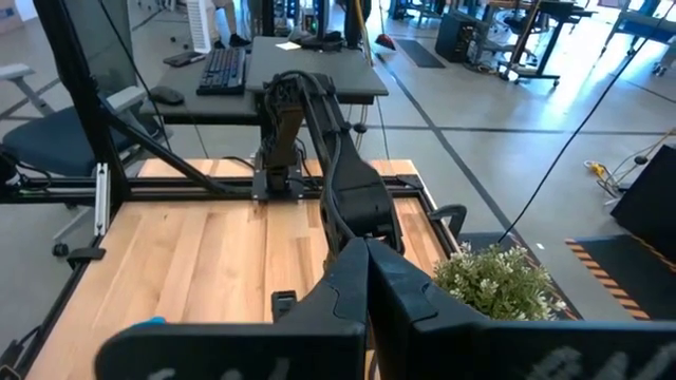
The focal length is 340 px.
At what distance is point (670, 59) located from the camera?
4.930 m

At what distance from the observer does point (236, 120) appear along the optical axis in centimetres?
109.7

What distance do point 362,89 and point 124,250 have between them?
813 millimetres

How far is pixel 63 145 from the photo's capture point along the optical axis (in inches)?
54.69

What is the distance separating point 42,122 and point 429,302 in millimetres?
2003

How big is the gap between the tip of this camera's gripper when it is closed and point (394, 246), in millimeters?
287

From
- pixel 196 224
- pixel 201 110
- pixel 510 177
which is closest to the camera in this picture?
pixel 196 224

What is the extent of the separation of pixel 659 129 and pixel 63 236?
5.425 metres

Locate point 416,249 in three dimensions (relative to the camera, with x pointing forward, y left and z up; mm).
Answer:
(761, -180, -128)

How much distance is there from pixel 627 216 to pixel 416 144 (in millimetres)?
1565

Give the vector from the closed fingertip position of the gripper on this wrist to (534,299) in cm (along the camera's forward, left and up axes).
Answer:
(30.5, -23.3, -11.2)

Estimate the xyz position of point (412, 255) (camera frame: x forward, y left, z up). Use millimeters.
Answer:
(745, -167, -139)

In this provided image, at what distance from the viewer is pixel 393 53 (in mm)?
5340

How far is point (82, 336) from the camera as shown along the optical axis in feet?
1.776

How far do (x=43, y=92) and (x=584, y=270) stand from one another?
4.488 m

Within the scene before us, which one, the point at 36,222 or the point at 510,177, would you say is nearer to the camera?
the point at 36,222

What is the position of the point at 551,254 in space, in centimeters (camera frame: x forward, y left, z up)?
(203.0, -129.2, -37.5)

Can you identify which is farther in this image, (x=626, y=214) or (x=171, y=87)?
(x=626, y=214)

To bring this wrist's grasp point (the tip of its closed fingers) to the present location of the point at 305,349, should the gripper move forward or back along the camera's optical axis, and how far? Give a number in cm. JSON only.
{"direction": "back", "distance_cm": 7.4}

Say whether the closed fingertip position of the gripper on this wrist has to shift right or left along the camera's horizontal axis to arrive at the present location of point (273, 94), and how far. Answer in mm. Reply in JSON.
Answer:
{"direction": "left", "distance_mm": 105}

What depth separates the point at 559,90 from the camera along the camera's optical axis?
178.79 inches

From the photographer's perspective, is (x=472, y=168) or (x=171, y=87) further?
(x=472, y=168)

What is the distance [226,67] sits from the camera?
4.312 ft

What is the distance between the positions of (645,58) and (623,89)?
125.3cm

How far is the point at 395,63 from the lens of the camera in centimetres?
492.3

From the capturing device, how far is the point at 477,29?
5.111m

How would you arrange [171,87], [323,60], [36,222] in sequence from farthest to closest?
[36,222] > [323,60] > [171,87]
